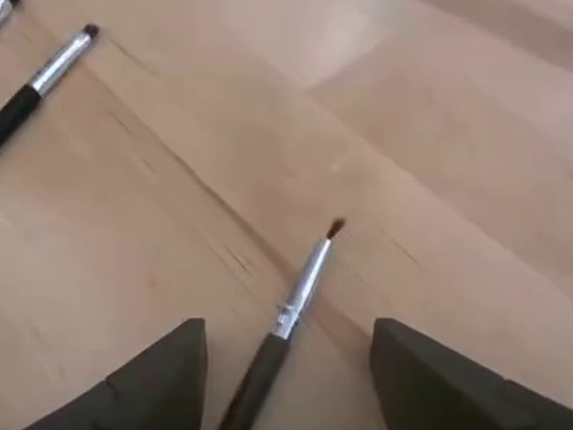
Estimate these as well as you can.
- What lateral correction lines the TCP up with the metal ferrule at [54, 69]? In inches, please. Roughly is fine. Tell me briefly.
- Roughly 3 inches left for the metal ferrule at [54, 69].
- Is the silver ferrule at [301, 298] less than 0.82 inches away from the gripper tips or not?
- yes
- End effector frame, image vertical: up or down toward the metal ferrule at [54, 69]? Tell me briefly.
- Up, in its own frame.
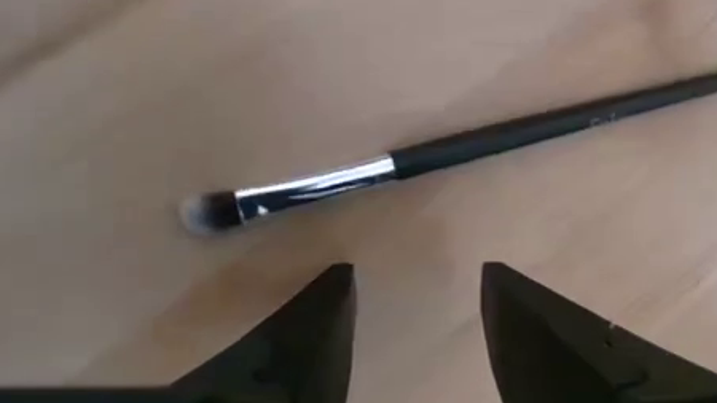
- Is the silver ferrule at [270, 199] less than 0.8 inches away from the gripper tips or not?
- no
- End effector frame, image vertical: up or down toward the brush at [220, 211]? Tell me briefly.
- Up, in its own frame.
